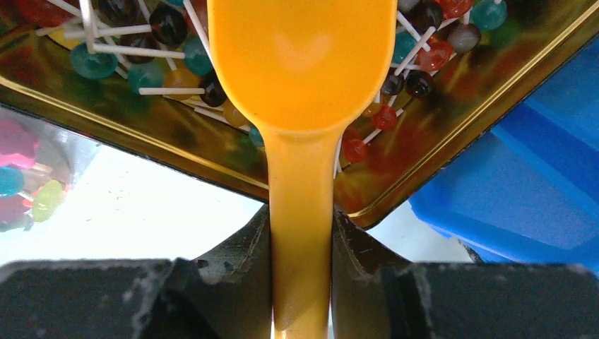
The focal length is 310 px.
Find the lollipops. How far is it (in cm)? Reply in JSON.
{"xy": [417, 81], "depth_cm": 14.9}
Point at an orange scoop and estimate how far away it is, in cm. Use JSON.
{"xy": [304, 63], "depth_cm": 9.4}
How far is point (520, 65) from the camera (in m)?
0.131
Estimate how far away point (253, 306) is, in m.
0.086
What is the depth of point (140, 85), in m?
0.123
